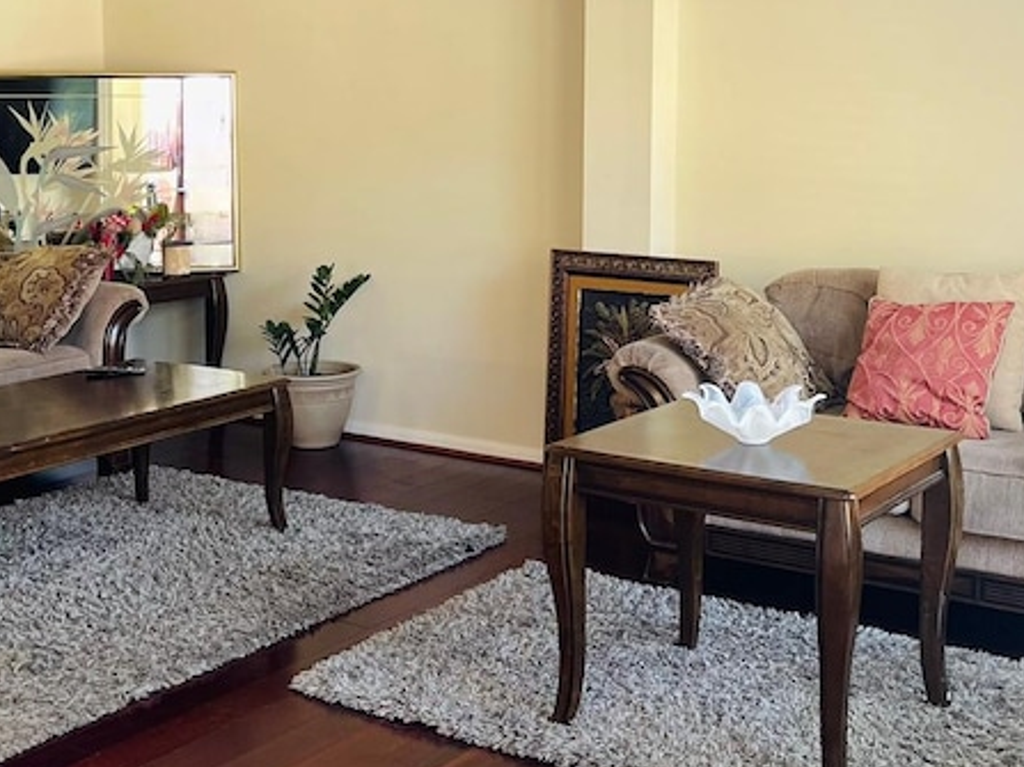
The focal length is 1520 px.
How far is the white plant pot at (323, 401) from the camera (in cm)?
597.7
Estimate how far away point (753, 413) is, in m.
3.346
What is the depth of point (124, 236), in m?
6.203
